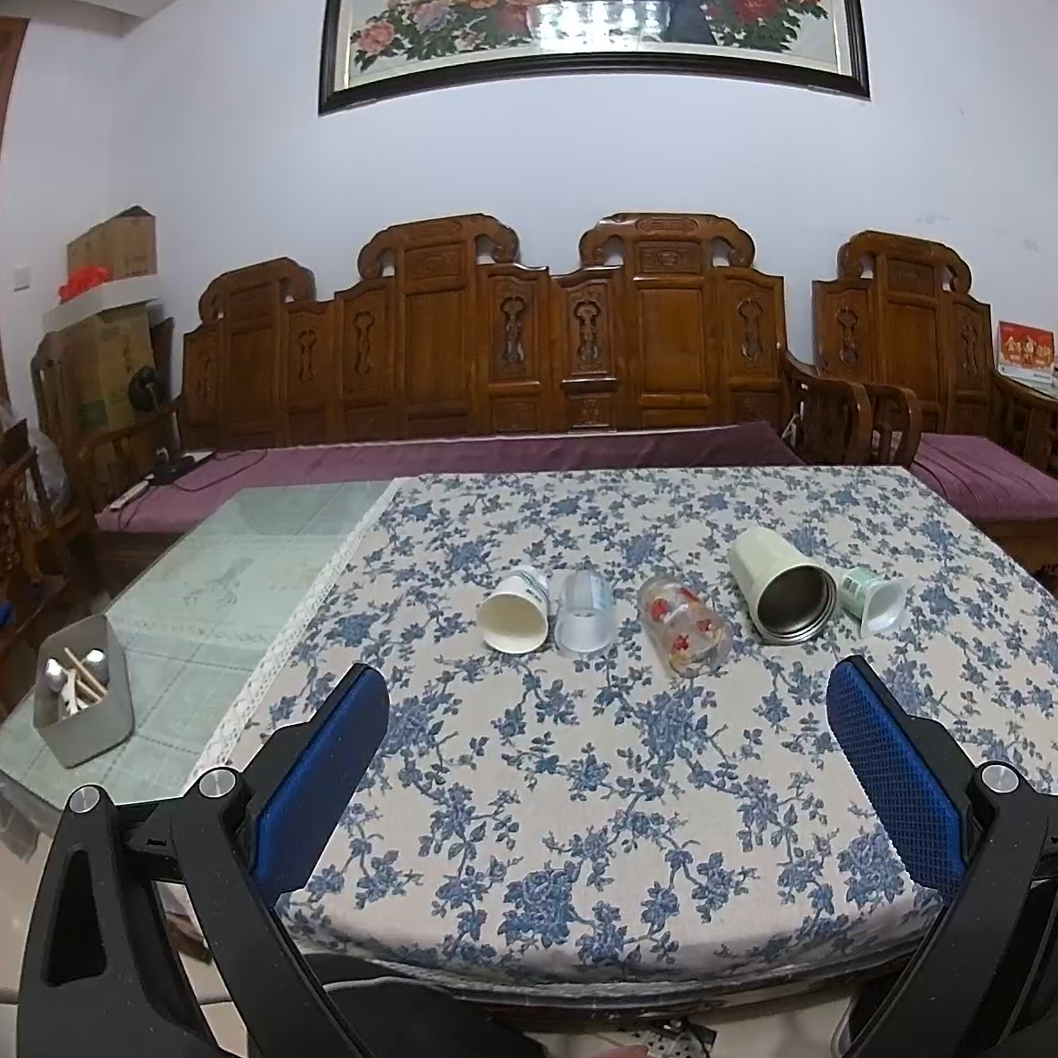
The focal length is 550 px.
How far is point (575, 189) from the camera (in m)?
1.445
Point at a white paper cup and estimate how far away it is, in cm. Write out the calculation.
Location: (513, 619)
Opposite edges: (479, 610), (549, 610)
Size in the image = 549 - 479 = 70 px
True size ≈ 6.9 cm
Depth = focal length * true size / size in the image = 550 * 6.9 / 70 = 54.2 cm
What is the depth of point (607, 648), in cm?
53.9
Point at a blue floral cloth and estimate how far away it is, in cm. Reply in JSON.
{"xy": [557, 824], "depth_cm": 35.2}
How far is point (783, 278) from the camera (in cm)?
151.2
